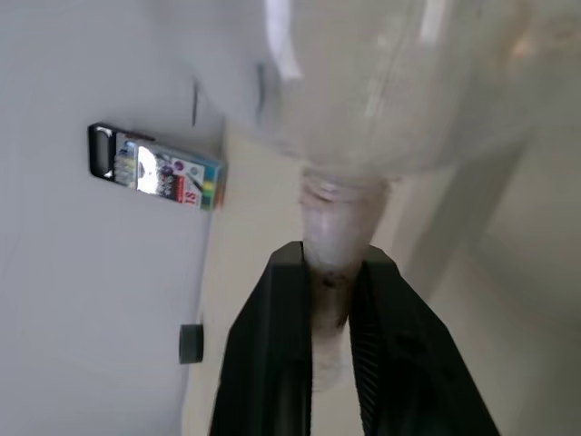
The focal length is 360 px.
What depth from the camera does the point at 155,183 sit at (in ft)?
1.602

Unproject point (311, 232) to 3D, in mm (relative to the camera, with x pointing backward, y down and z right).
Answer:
(-71, 3, 5)

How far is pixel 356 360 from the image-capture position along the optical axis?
7.4cm

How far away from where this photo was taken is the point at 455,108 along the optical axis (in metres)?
0.077

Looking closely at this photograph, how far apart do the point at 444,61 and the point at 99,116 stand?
1.706ft

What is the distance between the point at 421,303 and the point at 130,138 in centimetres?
48.5

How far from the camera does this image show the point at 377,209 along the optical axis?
0.220 ft

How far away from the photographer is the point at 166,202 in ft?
1.868

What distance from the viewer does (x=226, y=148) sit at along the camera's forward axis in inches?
19.51

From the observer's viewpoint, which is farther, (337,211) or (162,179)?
(162,179)

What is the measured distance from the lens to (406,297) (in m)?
0.070

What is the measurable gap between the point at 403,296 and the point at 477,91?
0.048 meters

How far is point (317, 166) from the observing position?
6.4 centimetres

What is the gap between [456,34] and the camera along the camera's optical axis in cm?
6.4

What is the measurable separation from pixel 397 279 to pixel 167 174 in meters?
0.447

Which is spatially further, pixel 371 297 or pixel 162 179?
pixel 162 179

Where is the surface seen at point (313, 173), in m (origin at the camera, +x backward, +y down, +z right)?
(-0.063, -0.008, 0.005)

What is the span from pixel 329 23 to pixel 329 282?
4.9 cm

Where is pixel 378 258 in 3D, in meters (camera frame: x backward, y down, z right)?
(-0.080, 0.009, 0.021)
